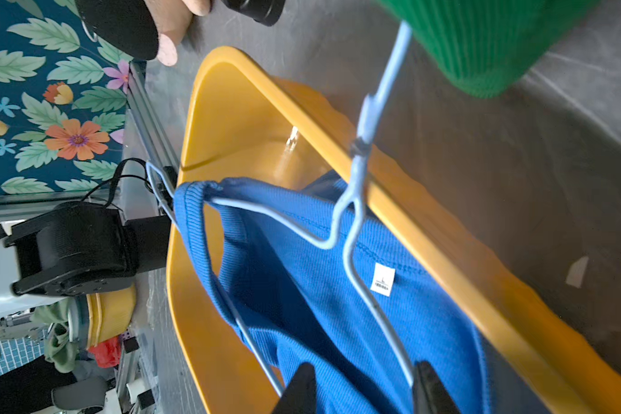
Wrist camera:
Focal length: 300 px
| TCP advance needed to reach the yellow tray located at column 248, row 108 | 15.8 centimeters. |
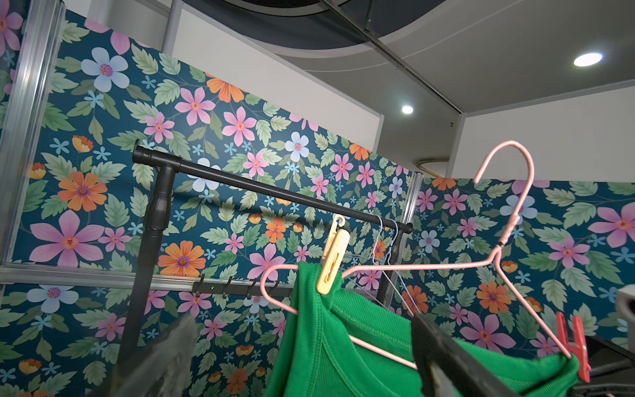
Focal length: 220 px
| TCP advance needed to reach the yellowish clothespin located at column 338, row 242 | 12.7 centimeters. |
